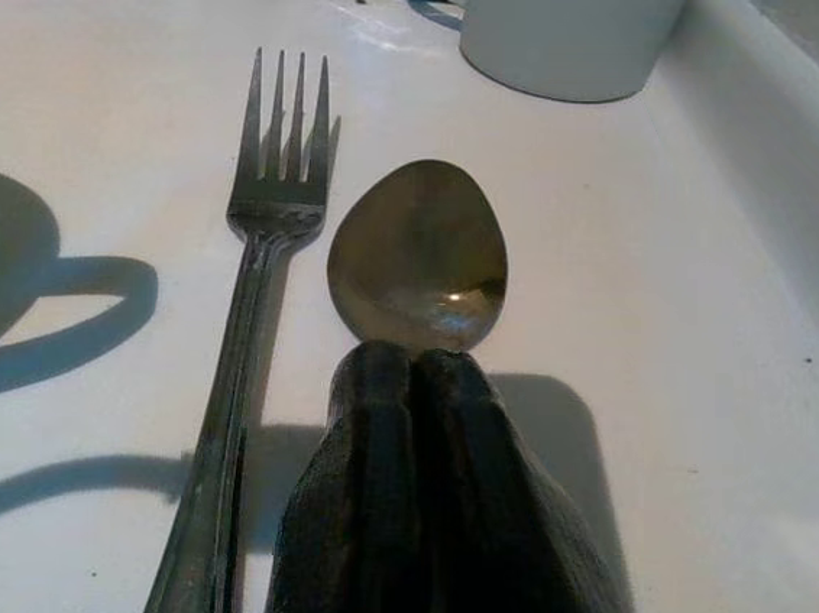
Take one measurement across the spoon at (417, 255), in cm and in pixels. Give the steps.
True size ≈ 4.2 cm
Opposite edges: (329, 255), (507, 255)
Size in the image = 507 − 329 = 178 px
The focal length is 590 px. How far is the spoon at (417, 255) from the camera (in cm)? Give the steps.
Depth = focal length × true size / size in the image = 590 × 4.2 / 178 = 13.9 cm
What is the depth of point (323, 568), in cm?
6.1
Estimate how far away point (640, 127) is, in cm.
19.7
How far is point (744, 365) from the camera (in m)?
0.131
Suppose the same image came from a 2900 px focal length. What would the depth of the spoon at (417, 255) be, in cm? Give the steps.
Depth = focal length × true size / size in the image = 2900 × 4.2 / 178 = 68.4 cm
